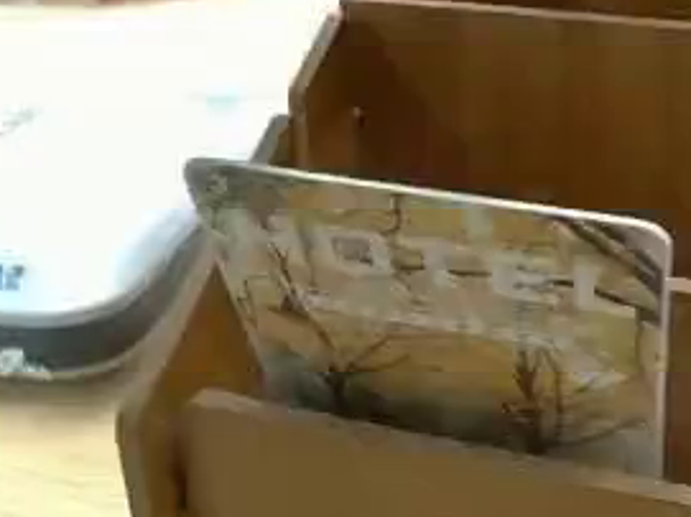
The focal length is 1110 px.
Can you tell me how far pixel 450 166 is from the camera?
19.7 centimetres

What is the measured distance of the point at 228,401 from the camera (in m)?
0.150

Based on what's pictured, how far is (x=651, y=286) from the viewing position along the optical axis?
112 mm

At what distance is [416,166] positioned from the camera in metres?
0.199

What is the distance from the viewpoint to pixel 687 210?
185mm

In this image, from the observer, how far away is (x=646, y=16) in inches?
7.47

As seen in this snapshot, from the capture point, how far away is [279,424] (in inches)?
5.76
